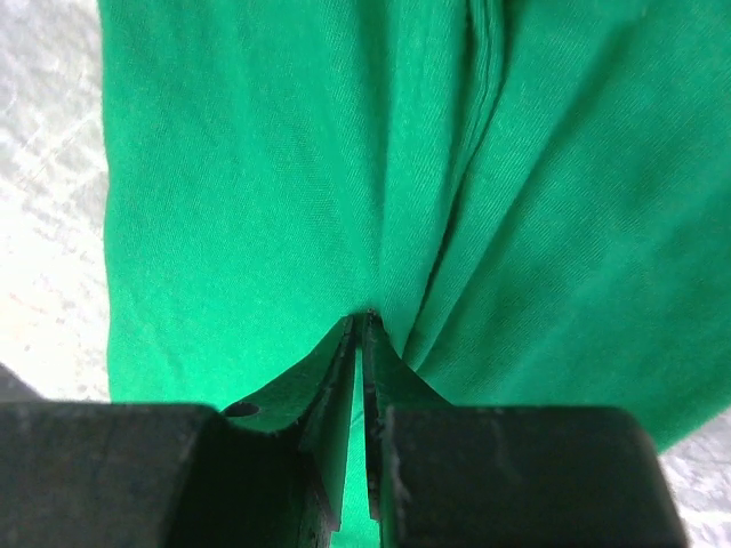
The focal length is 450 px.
From the lens, the surface at x=23, y=182 is about 0.184 m away.
From the viewpoint of this photo, the surface at x=677, y=454 is 0.136 m away.
Along the camera's viewing axis, the surface at x=358, y=77 is 0.111 m out.
The camera sees the surface at x=224, y=517 at a depth of 0.035 m.
The actual distance between the surface at x=23, y=182 and the surface at x=358, y=77 is close to 0.160 m.
